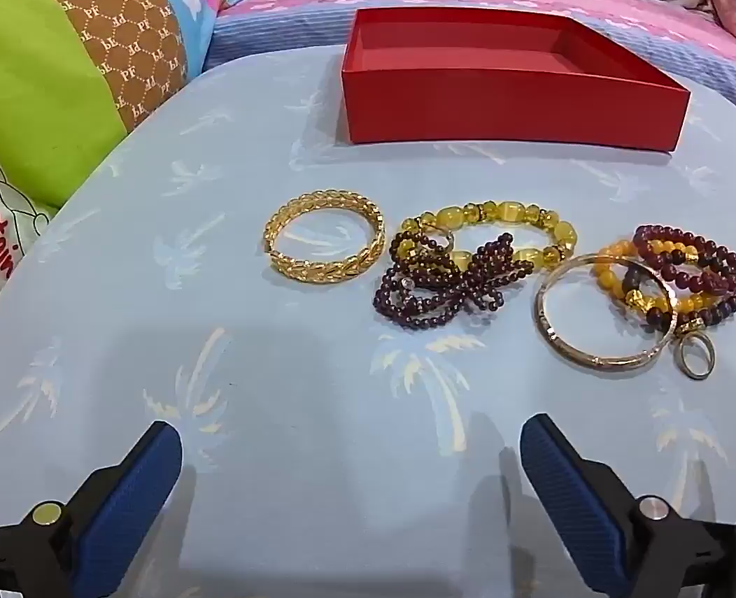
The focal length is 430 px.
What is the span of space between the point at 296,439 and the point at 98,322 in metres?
0.114

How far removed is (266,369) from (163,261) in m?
0.090

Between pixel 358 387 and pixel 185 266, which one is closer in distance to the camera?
pixel 358 387

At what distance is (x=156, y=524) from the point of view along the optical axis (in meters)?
0.112

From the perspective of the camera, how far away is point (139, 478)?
84 mm

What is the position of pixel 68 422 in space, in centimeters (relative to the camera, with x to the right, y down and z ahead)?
(-11.9, 5.0, 13.6)

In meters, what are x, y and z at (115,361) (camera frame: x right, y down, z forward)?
(-0.105, 0.027, 0.156)

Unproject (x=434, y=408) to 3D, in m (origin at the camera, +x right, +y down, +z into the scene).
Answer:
(0.022, 0.036, 0.138)

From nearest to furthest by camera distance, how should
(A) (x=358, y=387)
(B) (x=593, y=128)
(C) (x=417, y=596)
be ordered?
(C) (x=417, y=596) < (A) (x=358, y=387) < (B) (x=593, y=128)

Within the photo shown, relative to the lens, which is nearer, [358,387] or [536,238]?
[358,387]

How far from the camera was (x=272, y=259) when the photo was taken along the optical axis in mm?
187

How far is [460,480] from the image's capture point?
0.396 feet

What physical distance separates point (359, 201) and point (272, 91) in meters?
0.207

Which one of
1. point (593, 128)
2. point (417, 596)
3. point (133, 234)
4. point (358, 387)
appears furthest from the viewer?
point (593, 128)

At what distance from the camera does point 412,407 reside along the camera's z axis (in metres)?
0.139

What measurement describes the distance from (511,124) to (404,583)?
0.812 ft

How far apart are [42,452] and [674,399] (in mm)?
245

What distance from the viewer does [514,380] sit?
0.468 feet

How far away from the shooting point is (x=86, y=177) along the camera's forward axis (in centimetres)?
29.0

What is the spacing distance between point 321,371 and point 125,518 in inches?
3.44

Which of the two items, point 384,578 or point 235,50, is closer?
point 384,578

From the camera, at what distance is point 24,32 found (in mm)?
204

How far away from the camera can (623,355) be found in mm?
144
